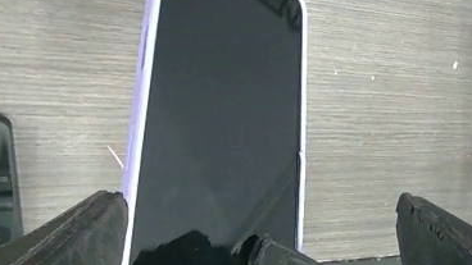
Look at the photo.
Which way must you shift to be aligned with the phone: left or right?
Left.

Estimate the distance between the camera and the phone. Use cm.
Approximately 19.3 cm.

